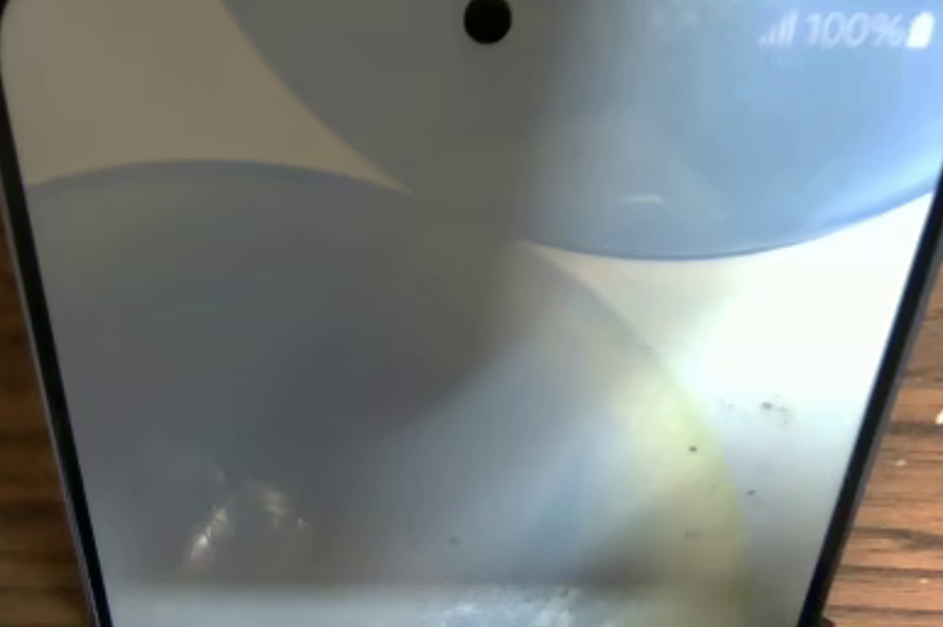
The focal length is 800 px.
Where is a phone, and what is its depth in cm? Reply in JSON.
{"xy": [478, 226], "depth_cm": 6.1}
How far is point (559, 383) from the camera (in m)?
0.067
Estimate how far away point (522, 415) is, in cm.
6.8
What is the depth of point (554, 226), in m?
0.061
